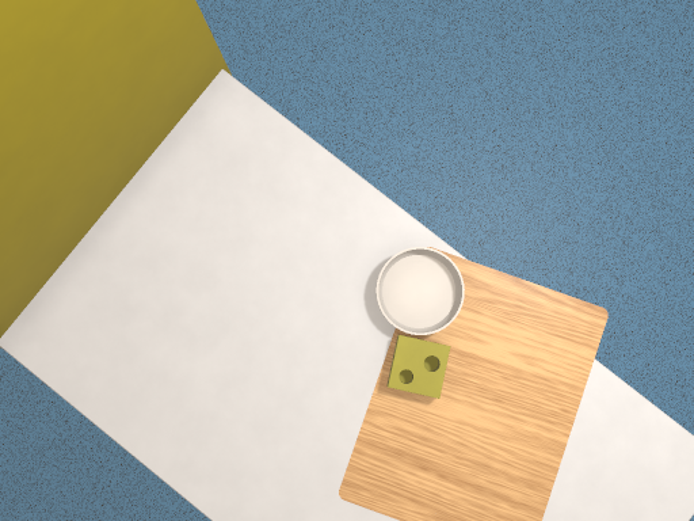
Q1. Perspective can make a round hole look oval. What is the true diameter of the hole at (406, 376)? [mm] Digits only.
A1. 23

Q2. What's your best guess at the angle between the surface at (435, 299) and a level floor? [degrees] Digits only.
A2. 0

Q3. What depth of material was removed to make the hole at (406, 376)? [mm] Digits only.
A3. 22

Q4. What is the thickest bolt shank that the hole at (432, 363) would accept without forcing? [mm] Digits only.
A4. 26

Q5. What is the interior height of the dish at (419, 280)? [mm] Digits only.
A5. 25

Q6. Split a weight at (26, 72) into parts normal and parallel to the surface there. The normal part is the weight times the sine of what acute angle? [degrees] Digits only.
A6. 0

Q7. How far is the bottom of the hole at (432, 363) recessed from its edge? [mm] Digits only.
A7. 26

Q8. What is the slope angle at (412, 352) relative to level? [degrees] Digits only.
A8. 0

